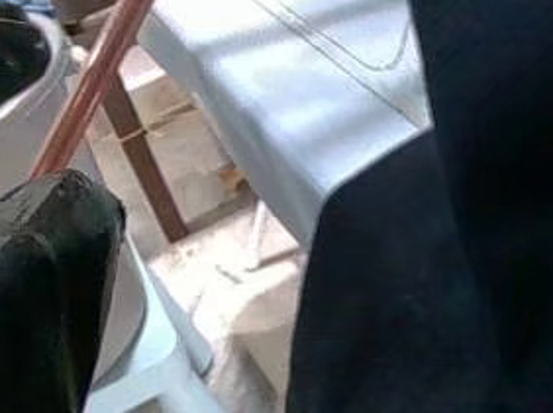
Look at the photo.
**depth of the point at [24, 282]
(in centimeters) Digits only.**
7.2

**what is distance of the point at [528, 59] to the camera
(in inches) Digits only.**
3.8

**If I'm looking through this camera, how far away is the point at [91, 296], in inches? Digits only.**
3.5

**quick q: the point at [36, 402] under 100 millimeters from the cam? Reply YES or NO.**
YES

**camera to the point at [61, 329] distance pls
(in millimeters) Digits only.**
78

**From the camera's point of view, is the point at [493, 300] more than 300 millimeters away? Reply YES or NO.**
NO

